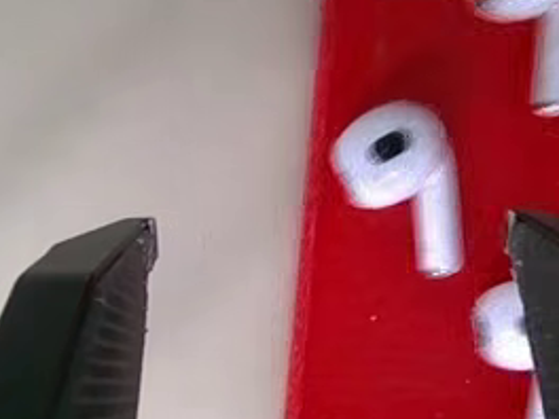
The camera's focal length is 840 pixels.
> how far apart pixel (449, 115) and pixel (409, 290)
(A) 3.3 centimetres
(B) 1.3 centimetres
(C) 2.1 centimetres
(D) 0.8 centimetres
A
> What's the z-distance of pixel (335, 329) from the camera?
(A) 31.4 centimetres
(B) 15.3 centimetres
B
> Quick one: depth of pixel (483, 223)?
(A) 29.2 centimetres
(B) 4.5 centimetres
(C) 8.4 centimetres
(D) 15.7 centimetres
D
